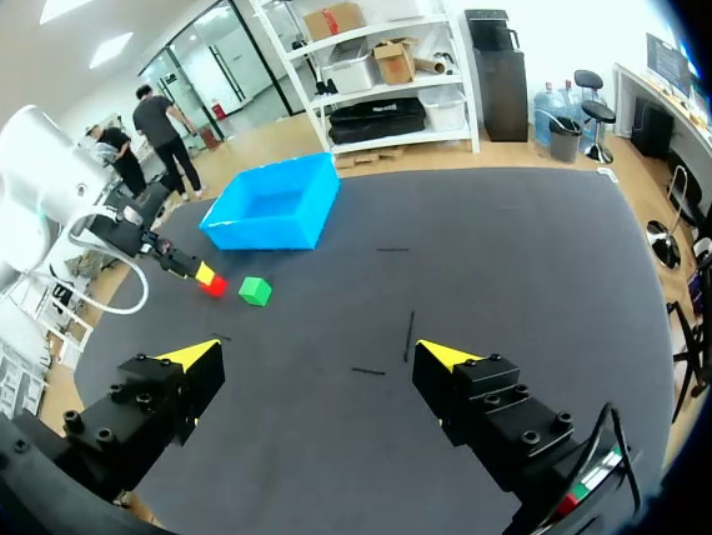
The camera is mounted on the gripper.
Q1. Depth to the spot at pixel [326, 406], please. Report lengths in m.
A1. 0.25 m

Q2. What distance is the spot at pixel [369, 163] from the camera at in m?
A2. 1.89 m

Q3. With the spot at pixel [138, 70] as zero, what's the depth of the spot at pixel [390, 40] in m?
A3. -1.46 m

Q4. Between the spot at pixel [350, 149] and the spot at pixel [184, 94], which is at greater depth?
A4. the spot at pixel [184, 94]

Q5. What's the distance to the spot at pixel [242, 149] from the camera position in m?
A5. 3.10 m

